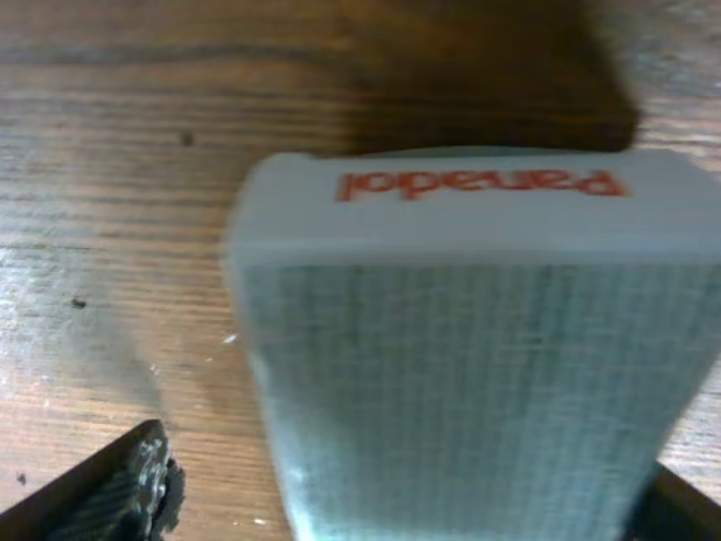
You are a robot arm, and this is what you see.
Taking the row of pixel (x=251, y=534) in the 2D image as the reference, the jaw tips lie above it.
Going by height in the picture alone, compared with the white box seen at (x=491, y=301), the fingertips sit lower.
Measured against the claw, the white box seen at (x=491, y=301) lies right.
